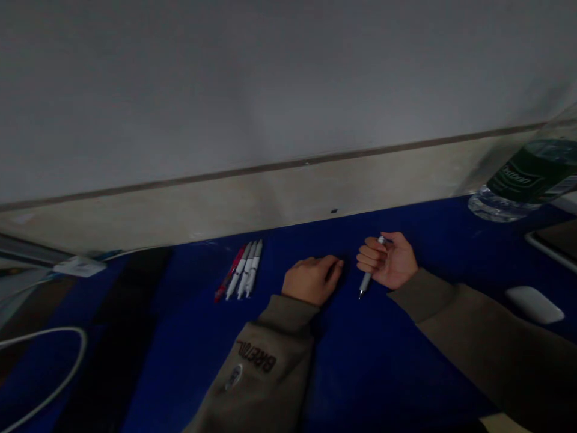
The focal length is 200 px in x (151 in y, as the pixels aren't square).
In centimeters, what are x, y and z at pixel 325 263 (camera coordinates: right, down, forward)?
(6.0, 10.0, 30.4)

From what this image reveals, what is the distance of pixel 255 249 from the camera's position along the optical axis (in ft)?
1.365

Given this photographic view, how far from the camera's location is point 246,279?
366 mm

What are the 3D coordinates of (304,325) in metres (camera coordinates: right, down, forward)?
(0.022, 0.195, 0.261)

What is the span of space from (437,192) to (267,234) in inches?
16.32

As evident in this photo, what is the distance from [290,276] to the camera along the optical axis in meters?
0.311

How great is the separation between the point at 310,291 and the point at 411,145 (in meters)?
0.350

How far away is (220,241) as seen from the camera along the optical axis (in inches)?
18.16

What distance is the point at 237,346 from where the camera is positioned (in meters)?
0.270

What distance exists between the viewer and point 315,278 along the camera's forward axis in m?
0.285

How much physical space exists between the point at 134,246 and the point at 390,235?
1.776 ft

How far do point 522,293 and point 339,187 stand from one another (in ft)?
1.159

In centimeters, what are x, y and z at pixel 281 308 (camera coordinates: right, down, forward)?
(-0.8, 17.2, 27.7)

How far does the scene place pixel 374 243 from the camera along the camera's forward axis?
31.0cm

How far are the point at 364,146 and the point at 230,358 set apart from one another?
1.456ft

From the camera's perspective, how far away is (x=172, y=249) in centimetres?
48.1

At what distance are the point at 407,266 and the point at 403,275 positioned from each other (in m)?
0.019

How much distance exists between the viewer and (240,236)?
0.460m
